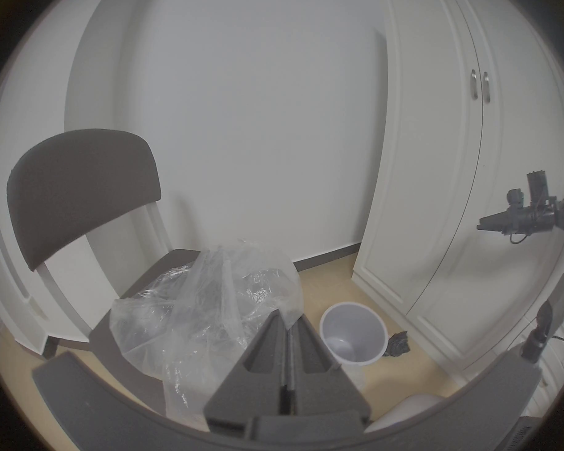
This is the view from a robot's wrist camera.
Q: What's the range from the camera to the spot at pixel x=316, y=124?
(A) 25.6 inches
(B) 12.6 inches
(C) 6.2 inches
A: A
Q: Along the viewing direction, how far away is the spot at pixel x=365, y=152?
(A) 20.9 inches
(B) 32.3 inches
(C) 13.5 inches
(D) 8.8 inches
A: B
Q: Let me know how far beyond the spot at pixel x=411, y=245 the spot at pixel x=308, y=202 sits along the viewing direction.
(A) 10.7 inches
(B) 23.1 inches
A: A
